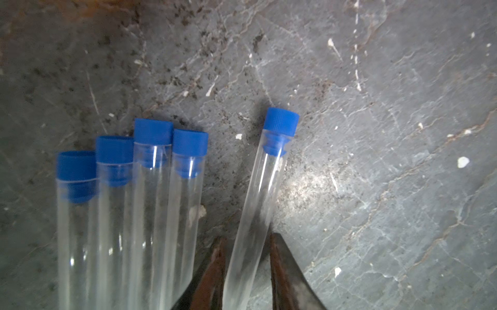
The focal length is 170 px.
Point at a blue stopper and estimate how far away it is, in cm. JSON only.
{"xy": [76, 165], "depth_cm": 7.7}
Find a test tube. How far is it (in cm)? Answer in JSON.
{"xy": [282, 119], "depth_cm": 8.3}
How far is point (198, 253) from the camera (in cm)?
9.7
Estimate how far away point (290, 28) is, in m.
0.088
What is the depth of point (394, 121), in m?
0.099
